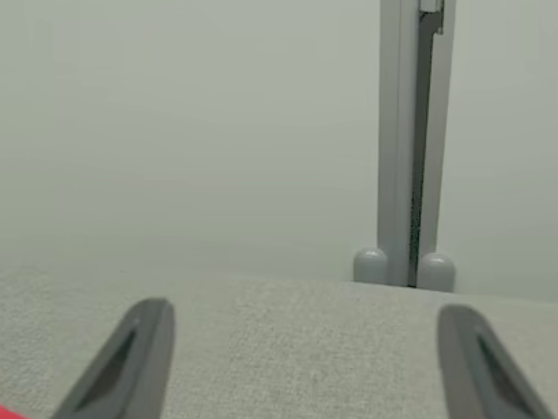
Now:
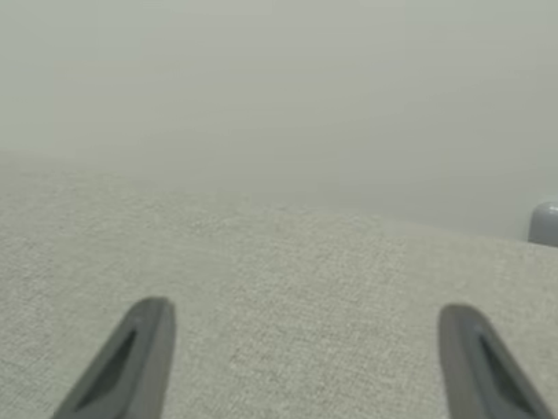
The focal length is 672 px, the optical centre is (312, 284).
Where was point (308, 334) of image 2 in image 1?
hidden
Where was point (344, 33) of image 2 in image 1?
[176, 118]
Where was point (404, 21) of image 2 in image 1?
[226, 106]
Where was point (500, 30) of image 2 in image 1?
[305, 110]
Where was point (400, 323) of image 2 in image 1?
[208, 348]
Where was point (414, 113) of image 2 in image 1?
[245, 182]
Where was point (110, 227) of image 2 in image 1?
out of view
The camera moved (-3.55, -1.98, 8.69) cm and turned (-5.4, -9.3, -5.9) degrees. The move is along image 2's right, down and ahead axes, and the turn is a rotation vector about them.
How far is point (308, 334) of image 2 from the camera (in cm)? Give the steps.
Same point in image 1: hidden, so can't triangulate
Depth ≈ 27.9 cm
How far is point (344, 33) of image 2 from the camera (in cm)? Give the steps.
Same point in image 1: (176, 118)
Lens distortion: small
Without the rotation = (176, 118) rotated by (5.4, 9.3, 5.9) degrees = (306, 45)
Parallax in x = 306 − 344 = -38 px
Pixels from centre = 306 − 312 = -6 px
Depth = (focal length × move right − pixels from centre × move ahead) ÷ parallax = (672 × (-3.55) − (-6) × 8.69) ÷ (-38) = (-2385.6 − (-52.14)) ÷ (-38) = -2333.46 ÷ (-38) = 61.4 cm
